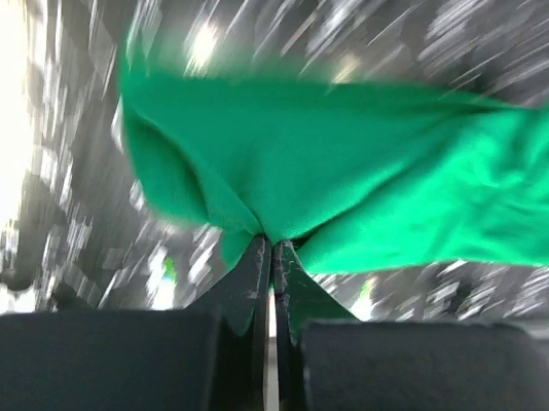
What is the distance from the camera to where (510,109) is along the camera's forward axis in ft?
1.01

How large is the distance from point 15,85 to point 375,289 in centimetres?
33.6

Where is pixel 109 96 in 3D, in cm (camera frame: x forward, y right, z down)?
(22.9, -9.5, -6.3)

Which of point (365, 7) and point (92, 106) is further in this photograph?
point (365, 7)

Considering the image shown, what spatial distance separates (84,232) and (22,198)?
4.2 centimetres

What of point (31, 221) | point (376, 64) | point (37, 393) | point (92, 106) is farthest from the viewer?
point (376, 64)

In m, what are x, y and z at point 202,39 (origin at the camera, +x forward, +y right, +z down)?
(0.231, -0.042, -0.097)

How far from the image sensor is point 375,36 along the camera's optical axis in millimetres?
265

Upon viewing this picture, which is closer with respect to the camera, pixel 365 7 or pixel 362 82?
pixel 365 7

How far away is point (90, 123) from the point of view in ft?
0.77

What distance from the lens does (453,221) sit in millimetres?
330

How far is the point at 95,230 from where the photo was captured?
0.878ft

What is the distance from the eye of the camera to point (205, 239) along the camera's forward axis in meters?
0.30

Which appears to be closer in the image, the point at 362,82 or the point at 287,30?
the point at 287,30

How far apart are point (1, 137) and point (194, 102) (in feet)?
0.36

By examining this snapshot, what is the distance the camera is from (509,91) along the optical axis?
328 millimetres

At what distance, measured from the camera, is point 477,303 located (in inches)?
18.69

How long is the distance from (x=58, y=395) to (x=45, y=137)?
0.771 feet

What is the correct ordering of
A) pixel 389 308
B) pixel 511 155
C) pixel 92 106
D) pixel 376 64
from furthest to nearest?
1. pixel 389 308
2. pixel 511 155
3. pixel 376 64
4. pixel 92 106

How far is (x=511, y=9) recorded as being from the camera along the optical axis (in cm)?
29.0

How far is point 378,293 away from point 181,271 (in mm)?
202

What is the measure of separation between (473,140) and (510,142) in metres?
0.04

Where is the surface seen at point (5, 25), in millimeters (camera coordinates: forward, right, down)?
(197, -134, -90)
